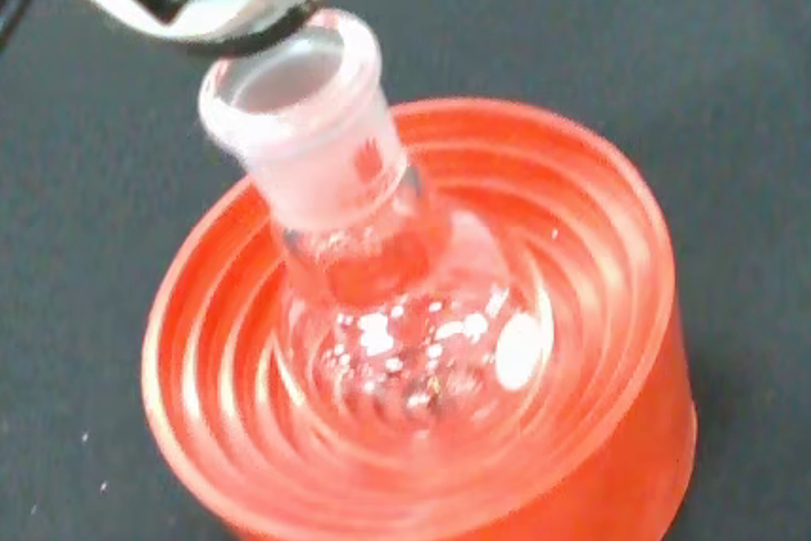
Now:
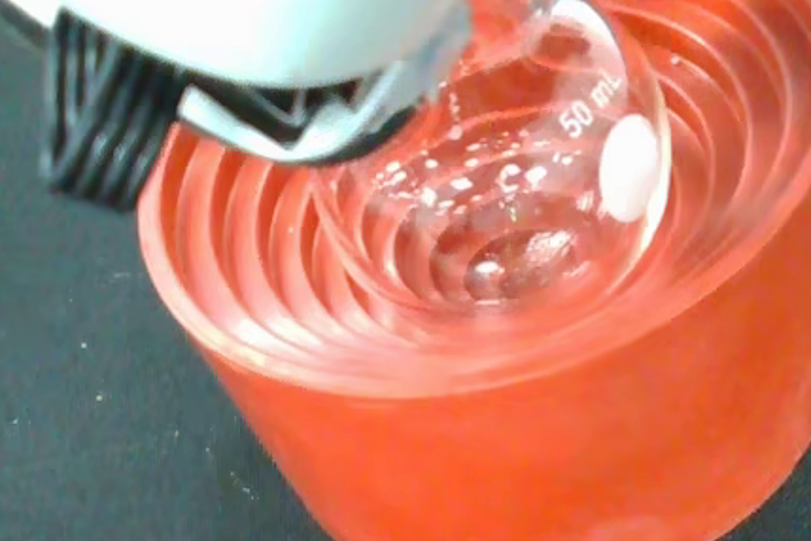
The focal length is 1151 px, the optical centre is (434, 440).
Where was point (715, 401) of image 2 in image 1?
[590, 524]
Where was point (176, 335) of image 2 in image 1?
hidden
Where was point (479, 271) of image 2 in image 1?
[411, 424]
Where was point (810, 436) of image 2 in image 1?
[668, 520]
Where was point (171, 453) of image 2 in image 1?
[168, 536]
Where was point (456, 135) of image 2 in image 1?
[389, 328]
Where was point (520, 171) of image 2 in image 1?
[439, 355]
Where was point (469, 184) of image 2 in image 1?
[401, 364]
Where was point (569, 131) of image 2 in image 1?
[474, 327]
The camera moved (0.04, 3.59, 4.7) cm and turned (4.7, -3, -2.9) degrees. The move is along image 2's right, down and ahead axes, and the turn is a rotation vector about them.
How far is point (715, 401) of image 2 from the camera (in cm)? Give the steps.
Match in image 1: (590, 524)
Lens distortion: small
Without the rotation = (590, 524) rotated by (-4.7, 3, 2.9) degrees = (647, 630)
Shift in y = 630 - 401 = 229 px
Pixels from centre = 630 - 440 = 190 px
Depth = (focal length * move down - pixels from centre * move ahead) / shift = (1151 * 3.59 - 190 * 4.7) / 229 = (4132.09 - 893) / 229 = 3239.09 / 229 = 14.1 cm
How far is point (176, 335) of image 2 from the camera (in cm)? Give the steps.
Match in image 1: hidden, so can't triangulate
Estimated depth ≈ 21.6 cm
